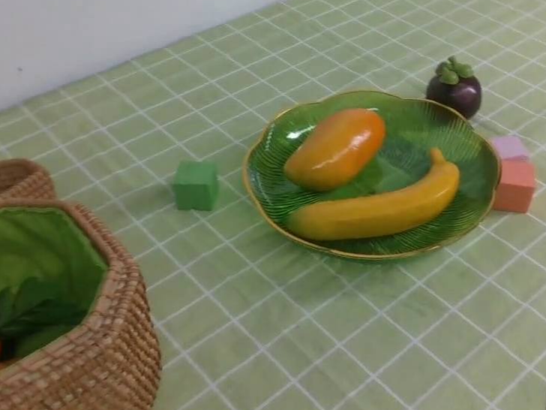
I need to know if pixel 344,387 is closer than 10 inches to the camera.
Options: Yes | No
=> No
depth check: pixel 34,260 beyond pixel 390,85?
Options: No | Yes
=> No
What's the length of the vector from pixel 500,345 to pixel 390,85?
Options: 8 inches | 16 inches
=> 16 inches
What's the 3D distance pixel 344,387 to pixel 503,315?
Options: 4 inches | 6 inches
=> 6 inches
I want the depth gap: how far behind pixel 503,315 is pixel 99,83?
Options: 12 inches | 25 inches
=> 12 inches
